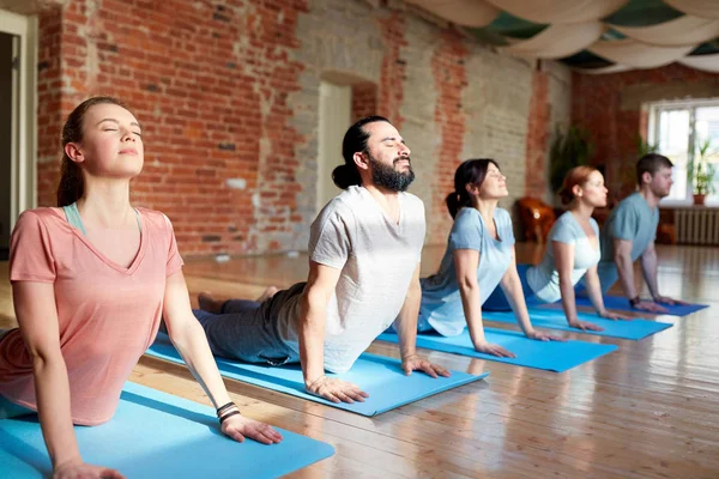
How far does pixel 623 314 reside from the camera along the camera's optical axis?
4086 mm

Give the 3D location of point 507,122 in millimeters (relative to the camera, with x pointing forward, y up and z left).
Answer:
(11234, 1900, -2406)

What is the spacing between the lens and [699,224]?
11.2 metres

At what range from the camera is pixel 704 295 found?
16.5 ft

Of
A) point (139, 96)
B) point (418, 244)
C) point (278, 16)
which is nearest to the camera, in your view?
point (418, 244)

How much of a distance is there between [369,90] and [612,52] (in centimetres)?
339

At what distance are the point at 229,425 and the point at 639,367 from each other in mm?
1744

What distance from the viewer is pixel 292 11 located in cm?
730

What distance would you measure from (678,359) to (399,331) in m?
1.27

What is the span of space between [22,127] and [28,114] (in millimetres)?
126

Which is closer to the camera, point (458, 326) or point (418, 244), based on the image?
point (418, 244)

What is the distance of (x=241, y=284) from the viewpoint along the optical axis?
4832 millimetres

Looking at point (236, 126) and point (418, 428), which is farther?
point (236, 126)

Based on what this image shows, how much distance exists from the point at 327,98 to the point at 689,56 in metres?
5.36

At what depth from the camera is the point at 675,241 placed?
11.4 meters

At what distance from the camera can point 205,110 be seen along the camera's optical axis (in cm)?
655

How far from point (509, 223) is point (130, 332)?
2006 mm

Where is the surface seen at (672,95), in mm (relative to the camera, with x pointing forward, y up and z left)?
(11422, 2387, -5180)

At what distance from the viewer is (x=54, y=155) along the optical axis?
18.0ft

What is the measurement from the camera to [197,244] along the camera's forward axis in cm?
653

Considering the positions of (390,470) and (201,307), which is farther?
(201,307)

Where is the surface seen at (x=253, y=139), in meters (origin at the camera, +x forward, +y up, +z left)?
(7.06, 1.02, 1.08)

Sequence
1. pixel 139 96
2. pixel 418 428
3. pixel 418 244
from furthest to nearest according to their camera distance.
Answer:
1. pixel 139 96
2. pixel 418 244
3. pixel 418 428
